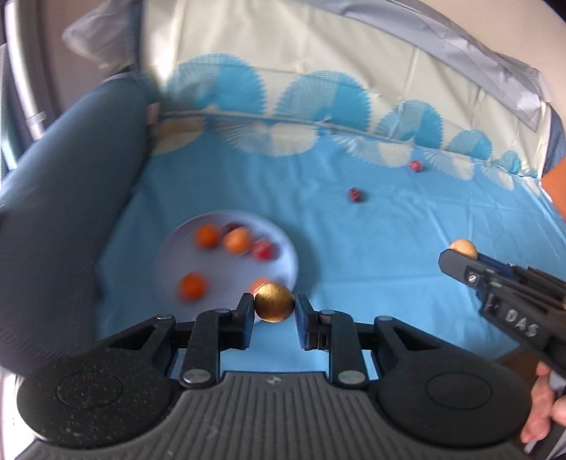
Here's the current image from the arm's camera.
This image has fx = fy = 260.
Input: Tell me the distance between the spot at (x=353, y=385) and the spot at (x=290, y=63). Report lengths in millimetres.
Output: 669 millimetres
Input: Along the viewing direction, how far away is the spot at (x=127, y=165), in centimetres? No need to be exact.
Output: 44 centimetres
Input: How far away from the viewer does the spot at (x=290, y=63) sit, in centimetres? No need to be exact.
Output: 54 centimetres
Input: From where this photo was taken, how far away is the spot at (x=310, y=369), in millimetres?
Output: 304 millimetres
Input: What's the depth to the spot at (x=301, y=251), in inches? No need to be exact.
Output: 17 inches
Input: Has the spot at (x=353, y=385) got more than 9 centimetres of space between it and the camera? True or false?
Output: false
